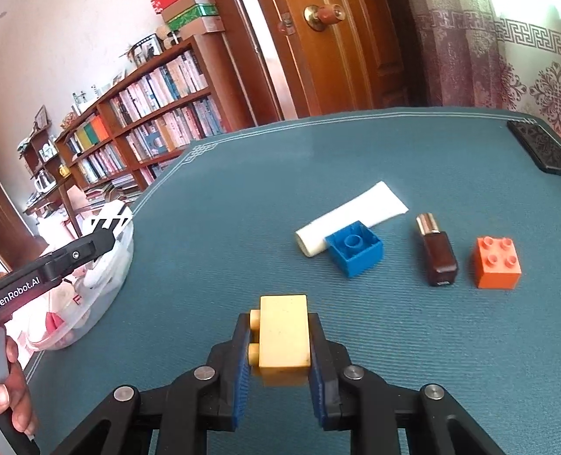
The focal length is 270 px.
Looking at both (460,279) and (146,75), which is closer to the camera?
(460,279)

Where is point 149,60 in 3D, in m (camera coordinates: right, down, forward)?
(-0.620, -0.833, 1.003)

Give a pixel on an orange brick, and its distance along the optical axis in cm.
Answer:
(497, 262), 13.5 cm

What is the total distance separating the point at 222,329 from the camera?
0.618 feet

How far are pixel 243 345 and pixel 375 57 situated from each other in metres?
0.841

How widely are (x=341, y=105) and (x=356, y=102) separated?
0.221ft

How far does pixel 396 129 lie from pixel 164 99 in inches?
49.47

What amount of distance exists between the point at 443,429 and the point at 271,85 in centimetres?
137.1

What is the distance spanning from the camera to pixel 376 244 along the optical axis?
17.9 cm

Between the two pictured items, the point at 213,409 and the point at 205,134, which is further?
the point at 205,134

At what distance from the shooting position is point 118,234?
0.286 metres

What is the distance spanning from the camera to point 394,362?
134 millimetres

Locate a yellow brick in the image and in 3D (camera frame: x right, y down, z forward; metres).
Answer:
[283,331], at (0.001, 0.040, 0.097)

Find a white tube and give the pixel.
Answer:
[350,220]

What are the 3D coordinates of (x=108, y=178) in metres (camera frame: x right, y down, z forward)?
(-1.234, -0.386, 1.633)

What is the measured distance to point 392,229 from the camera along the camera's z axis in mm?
215

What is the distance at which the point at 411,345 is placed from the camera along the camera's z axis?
0.451 ft

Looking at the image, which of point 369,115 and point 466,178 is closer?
point 466,178

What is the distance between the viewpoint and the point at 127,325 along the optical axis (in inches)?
8.53

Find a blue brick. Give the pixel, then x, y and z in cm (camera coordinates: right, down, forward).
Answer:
(354, 252), at (5.3, 1.8, 18.7)

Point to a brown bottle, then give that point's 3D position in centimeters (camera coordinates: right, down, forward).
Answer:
[437, 254], at (10.8, 1.6, 16.1)

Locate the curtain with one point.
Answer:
(542, 63)

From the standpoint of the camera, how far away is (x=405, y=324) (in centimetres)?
15.0
